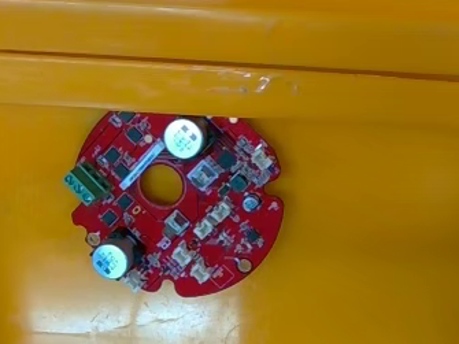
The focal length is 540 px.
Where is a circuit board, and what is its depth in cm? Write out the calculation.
Position in the image: (222, 221)
Edge pixels: (80, 199), (282, 211)
Size in the image = √((282 - 80)² + (211 - 199)²) = 202 px
True size ≈ 8.5 cm
Distance from the camera = focal length × true size / size in the image = 540 × 8.5 / 202 = 22.7 cm
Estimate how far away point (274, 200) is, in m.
0.229
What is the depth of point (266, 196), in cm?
22.8
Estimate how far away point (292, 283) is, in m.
0.261
